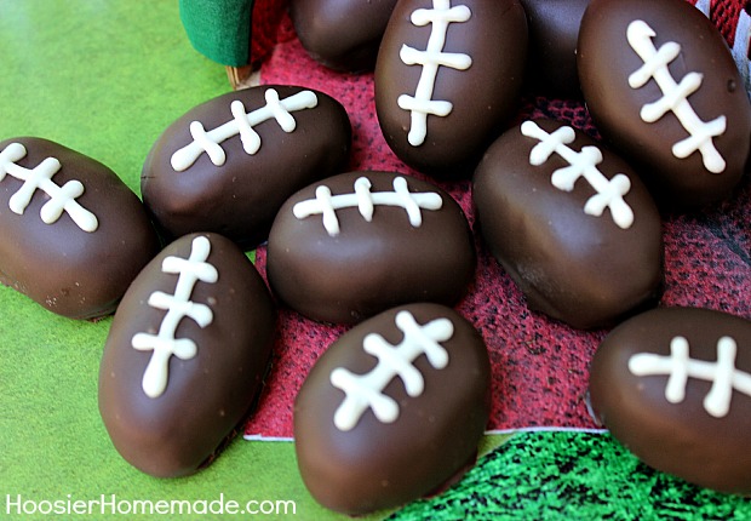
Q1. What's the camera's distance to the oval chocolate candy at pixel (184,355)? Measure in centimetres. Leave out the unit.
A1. 23.2

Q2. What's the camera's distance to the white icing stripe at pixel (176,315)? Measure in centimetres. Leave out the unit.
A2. 23.5

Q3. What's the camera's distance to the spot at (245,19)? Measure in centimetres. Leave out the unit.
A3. 28.9

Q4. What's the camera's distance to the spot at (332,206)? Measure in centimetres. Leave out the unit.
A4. 24.5

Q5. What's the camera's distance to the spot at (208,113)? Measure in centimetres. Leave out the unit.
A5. 26.3

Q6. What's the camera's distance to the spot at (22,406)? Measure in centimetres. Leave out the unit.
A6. 25.5

